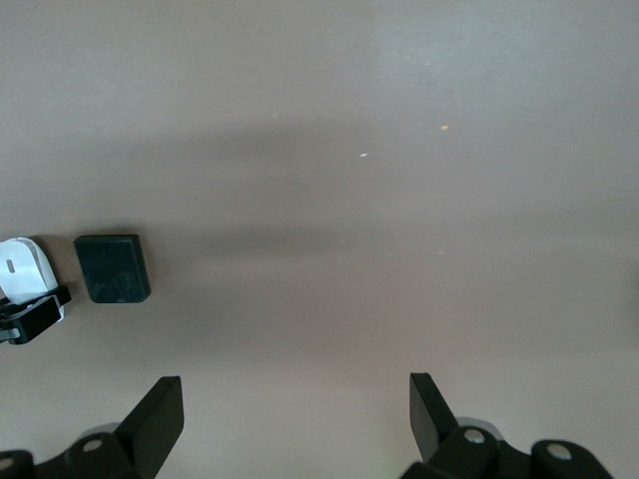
Question: How wide is the phone where the fingers would close on it? In inches, please. Reply in plain English.
Answer: Approximately 3.1 inches.

Question: What distance is the mouse from the camera at? In inches, please. Reply in plain English.
Answer: The mouse sits about 17.4 inches away.

Question: How far is the phone from where the picture was taken? In inches, please. Reply in plain English.
Answer: Its depth is about 17.7 inches.

